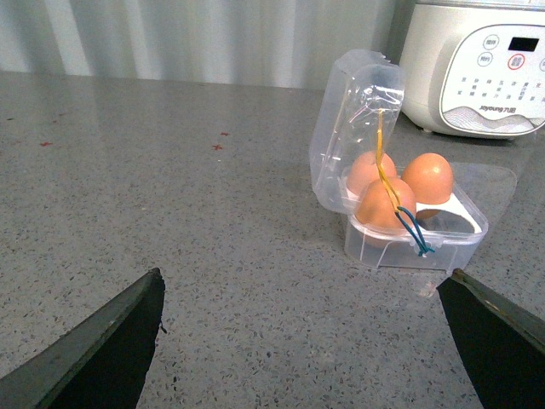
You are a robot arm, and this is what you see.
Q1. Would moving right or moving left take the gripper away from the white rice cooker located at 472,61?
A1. left

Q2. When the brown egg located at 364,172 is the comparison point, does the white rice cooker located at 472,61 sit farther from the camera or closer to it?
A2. farther

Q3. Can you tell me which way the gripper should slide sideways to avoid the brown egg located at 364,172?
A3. left

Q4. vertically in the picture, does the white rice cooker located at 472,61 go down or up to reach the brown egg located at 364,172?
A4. down

